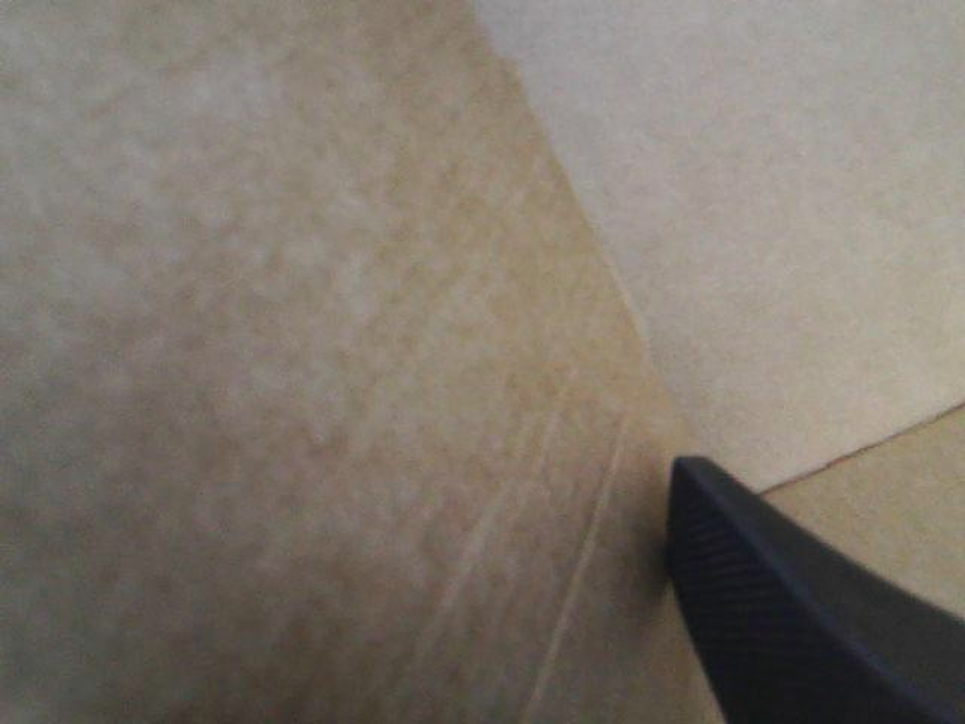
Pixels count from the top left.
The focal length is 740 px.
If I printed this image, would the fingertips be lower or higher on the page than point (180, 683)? Higher
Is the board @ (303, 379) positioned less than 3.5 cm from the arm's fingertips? No
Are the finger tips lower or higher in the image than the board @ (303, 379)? Lower
